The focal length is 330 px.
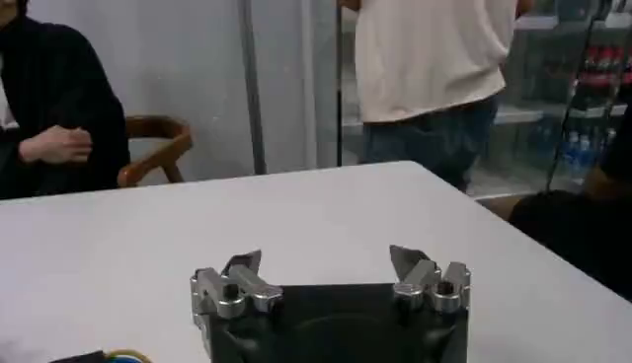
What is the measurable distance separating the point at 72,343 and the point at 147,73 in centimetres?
165.8

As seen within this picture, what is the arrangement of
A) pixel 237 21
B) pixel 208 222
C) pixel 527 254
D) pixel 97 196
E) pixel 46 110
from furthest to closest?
pixel 237 21
pixel 46 110
pixel 97 196
pixel 208 222
pixel 527 254

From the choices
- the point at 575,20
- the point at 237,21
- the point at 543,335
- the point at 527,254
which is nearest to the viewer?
the point at 543,335

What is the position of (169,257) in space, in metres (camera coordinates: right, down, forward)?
(-0.179, 0.083, 0.386)

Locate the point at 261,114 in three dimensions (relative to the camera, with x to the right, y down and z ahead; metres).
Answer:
(-0.324, -0.402, 1.805)

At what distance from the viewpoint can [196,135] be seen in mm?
1784

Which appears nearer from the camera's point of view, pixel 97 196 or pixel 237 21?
pixel 97 196

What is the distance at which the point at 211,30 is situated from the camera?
161.8cm

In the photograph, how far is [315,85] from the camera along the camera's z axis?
150.0 cm

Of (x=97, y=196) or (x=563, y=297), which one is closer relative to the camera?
(x=563, y=297)

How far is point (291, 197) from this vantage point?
53.3 cm

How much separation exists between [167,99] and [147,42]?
0.896 feet

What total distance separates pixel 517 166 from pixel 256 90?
1391mm

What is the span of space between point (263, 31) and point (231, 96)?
14.55 inches

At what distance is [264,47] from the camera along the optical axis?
168.9 cm

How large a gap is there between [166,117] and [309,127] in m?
0.742

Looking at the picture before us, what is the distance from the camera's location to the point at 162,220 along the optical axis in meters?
0.471

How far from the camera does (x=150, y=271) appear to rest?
36.3cm

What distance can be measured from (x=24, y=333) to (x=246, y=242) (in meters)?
0.219

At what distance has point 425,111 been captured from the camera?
2.668ft

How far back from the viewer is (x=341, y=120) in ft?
3.683

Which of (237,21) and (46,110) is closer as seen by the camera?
(46,110)

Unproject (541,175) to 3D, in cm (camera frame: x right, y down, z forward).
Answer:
(102.1, -5.9, 149.2)
